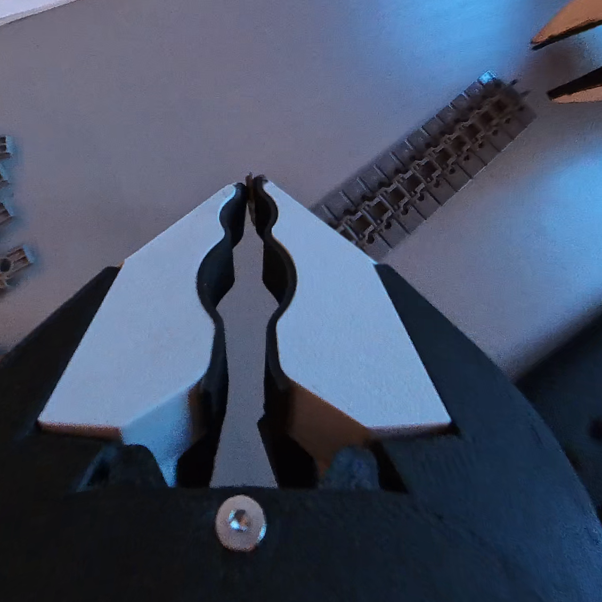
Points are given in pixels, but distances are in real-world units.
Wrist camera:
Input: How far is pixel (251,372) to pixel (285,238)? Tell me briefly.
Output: It comes to 10.6 cm.
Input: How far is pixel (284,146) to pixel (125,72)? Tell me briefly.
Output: It comes to 9.0 cm.
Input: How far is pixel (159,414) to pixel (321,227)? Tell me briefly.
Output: It comes to 6.0 cm.
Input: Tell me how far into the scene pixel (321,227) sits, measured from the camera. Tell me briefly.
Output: Roughly 10.8 cm.
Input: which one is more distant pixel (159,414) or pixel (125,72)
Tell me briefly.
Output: Pixel (125,72), it's more distant.
